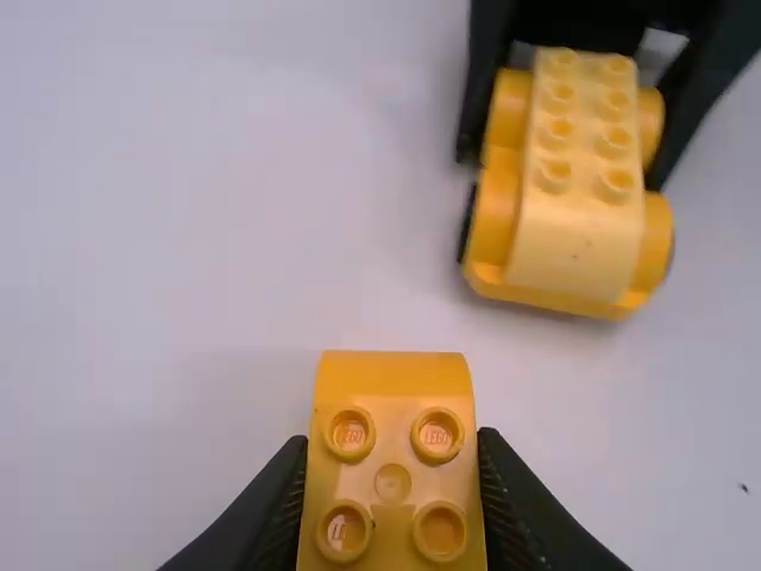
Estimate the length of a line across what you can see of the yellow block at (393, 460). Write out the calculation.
Physical span: about 3.1 cm
Edge pixels: (308, 460), (477, 460)
Apparent span = 477 - 308 = 169 px
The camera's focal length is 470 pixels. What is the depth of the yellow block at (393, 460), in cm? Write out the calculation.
Distance from the camera = focal length * physical span / apparent span = 470 * 3.1 / 169 = 8.6 cm
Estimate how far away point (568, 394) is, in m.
0.14
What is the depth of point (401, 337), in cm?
14.6
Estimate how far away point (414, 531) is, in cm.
7.8
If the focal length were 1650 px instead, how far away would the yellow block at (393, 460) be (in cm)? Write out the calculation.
Distance from the camera = focal length * physical span / apparent span = 1650 * 3.1 / 169 = 30.3 cm
